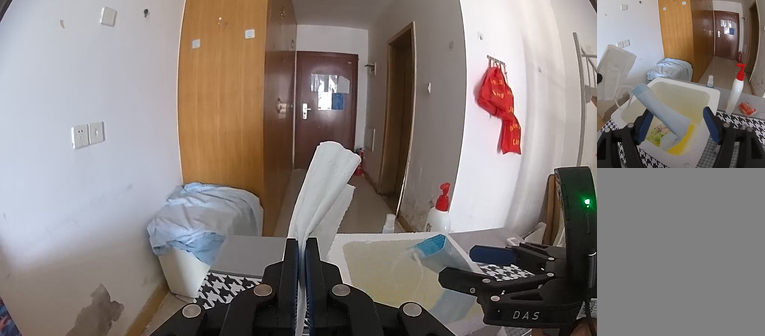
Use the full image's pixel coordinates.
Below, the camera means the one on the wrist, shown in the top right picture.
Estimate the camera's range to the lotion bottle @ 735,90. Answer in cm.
roughly 24.4 cm
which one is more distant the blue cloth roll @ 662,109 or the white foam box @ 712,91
the white foam box
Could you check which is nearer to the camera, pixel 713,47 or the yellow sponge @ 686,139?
the yellow sponge @ 686,139
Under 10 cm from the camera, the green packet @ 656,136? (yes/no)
no
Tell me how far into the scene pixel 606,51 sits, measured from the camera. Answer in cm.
roughly 10.4 cm
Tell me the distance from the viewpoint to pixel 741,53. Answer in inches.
roughly 104.1 in
